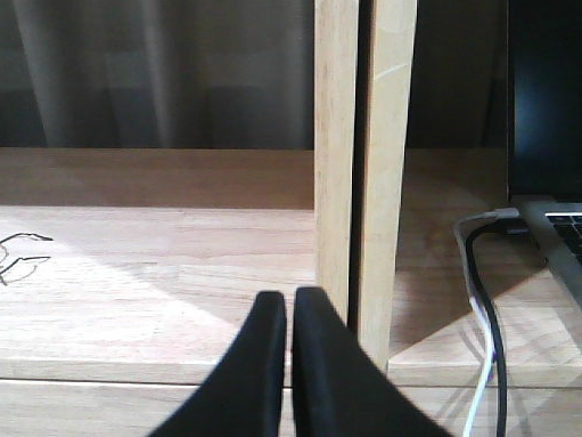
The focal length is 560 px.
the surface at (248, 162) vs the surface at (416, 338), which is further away the surface at (248, 162)
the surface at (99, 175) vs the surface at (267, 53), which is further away the surface at (267, 53)
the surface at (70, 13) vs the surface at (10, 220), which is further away the surface at (70, 13)
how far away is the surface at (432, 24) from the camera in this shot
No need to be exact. 59 cm
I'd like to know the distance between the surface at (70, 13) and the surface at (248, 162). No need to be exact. 26 cm
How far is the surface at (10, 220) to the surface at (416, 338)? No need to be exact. 34 cm
